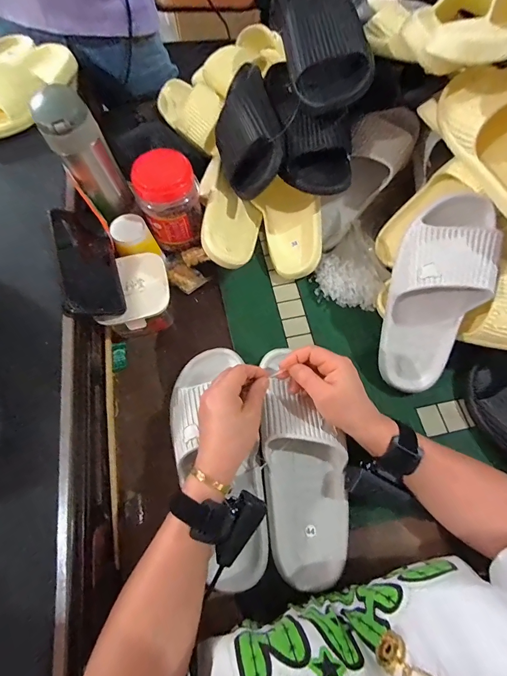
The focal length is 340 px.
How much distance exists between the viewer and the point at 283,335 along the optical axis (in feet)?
1.702

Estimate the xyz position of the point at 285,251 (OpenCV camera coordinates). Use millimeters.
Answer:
(51, -139, 542)

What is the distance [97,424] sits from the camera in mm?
433

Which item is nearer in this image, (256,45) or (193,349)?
(193,349)

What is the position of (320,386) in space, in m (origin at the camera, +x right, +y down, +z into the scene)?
(0.076, 0.055, 0.387)

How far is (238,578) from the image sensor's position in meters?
0.382

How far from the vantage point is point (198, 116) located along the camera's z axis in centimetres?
63.1

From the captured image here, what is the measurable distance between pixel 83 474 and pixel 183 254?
0.348m

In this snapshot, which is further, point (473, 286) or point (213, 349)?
point (213, 349)

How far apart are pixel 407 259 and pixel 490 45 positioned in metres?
0.225

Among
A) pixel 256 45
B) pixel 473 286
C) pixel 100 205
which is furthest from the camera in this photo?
pixel 256 45

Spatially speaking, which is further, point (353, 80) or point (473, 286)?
point (353, 80)

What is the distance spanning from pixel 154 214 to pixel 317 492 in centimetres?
44.9

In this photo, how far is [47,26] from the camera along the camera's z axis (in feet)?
1.969

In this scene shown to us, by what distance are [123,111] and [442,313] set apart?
0.705m

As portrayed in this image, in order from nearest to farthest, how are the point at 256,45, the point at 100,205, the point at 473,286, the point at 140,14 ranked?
the point at 473,286 < the point at 100,205 < the point at 140,14 < the point at 256,45

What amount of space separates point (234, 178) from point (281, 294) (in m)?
0.189

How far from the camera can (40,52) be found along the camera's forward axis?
0.608 meters

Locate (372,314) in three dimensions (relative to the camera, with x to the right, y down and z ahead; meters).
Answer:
(0.184, -0.036, 0.522)

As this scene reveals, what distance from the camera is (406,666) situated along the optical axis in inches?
8.81

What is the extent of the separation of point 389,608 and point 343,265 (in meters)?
0.419

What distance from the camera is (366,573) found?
39.5 centimetres

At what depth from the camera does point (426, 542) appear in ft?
1.330
